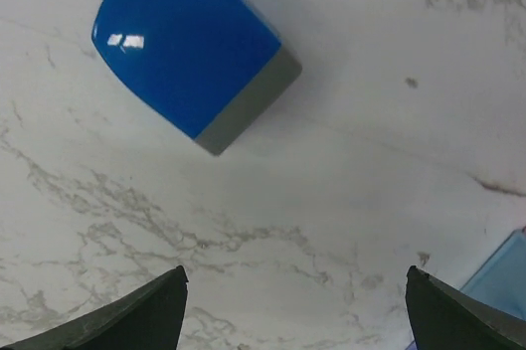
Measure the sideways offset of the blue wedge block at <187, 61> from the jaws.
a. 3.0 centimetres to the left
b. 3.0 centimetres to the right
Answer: a.
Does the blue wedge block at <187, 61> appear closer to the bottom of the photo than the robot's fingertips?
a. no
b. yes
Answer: a.
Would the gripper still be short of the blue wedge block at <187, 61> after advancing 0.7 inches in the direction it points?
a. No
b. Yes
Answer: b.
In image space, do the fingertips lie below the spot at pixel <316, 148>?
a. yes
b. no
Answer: a.
